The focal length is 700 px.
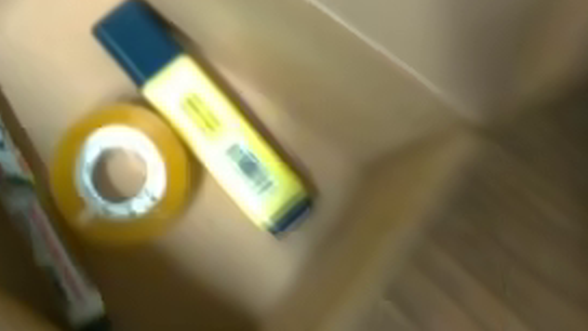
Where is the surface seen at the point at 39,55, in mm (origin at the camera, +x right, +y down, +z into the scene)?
(-109, -47, 294)

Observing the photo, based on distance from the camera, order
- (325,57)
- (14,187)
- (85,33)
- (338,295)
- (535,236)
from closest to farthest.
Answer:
(338,295)
(325,57)
(14,187)
(85,33)
(535,236)

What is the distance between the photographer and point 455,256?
0.315m

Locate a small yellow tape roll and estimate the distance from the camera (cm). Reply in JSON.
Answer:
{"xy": [124, 171], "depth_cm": 29.2}

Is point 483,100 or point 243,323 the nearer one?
point 483,100

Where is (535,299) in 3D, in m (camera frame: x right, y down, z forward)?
(0.106, 0.060, 0.319)

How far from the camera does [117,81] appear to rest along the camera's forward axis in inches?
11.74

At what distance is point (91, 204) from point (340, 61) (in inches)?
4.61

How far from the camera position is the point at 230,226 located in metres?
0.297

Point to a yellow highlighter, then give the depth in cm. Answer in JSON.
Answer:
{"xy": [206, 130], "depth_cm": 28.6}

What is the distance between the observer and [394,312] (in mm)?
306

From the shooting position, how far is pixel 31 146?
0.945ft

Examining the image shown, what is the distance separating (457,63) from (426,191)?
0.041m

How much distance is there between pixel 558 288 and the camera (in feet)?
1.056

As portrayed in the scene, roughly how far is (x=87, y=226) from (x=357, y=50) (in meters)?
0.132

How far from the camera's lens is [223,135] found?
287mm

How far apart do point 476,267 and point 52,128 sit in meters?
0.194

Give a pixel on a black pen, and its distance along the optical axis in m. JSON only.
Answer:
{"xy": [16, 187], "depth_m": 0.274}

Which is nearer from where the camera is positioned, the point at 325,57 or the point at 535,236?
the point at 325,57

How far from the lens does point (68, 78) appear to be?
295mm
